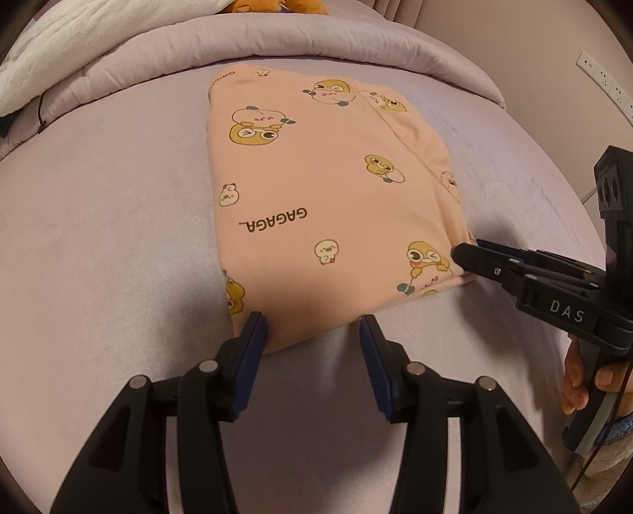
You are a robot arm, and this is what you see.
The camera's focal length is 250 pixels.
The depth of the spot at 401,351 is 3.4 inches.
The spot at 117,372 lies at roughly 3.4 inches from the camera.
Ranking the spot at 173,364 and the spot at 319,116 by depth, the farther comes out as the spot at 319,116.
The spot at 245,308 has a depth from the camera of 4.6 inches.
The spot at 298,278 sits 4.9 inches from the camera.
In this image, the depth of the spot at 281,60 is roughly 11.4 inches.
